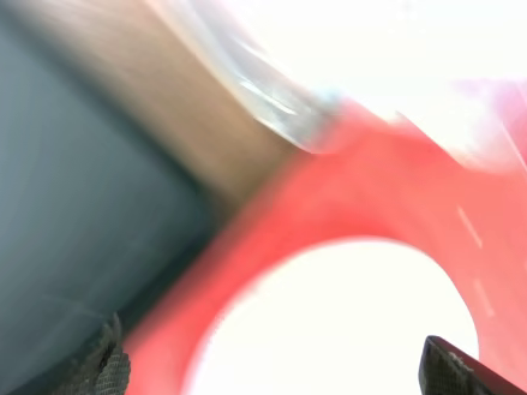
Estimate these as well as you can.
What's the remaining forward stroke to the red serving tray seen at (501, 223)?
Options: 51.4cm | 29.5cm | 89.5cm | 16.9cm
16.9cm
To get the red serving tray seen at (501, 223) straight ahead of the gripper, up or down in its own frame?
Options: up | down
down
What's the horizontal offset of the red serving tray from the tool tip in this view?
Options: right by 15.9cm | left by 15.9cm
right by 15.9cm
